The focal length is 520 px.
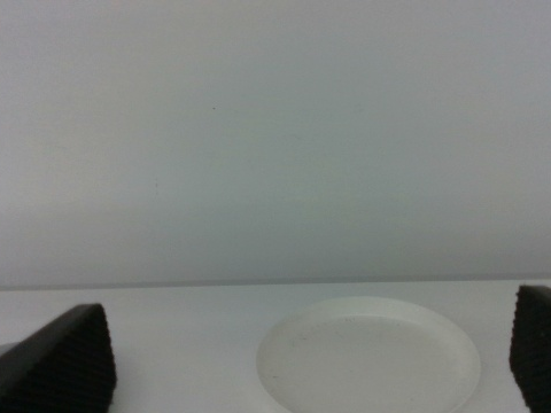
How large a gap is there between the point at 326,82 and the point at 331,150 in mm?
80

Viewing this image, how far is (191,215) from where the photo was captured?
0.655 m

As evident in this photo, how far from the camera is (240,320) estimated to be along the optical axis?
1.806 feet

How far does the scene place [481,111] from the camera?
1.935 ft

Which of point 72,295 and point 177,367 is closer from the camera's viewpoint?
point 177,367

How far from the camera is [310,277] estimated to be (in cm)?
67.1

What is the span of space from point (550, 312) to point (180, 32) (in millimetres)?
550

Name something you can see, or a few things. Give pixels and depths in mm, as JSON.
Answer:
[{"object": "plain pale wall", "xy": [295, 138], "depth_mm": 614}, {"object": "white bowl", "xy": [370, 356], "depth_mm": 475}]

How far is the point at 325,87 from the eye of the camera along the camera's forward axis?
0.592m

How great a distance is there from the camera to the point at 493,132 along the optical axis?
597 mm

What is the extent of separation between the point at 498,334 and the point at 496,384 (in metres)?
0.082

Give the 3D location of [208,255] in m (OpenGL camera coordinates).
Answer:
(-0.087, -0.063, -0.671)

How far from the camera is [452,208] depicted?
2.066 ft

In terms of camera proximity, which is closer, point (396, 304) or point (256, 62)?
point (396, 304)

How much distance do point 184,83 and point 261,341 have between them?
30.6cm

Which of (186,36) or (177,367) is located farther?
(186,36)

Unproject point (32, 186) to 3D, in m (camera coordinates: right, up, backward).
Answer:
(-0.302, 0.025, -0.655)

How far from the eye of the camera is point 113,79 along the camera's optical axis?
0.605m
